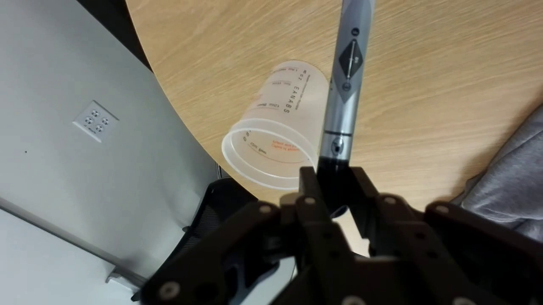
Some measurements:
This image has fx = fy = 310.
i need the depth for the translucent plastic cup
About 25.2 centimeters
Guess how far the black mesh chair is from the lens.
About 137.3 centimeters
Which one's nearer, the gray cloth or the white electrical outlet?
The gray cloth
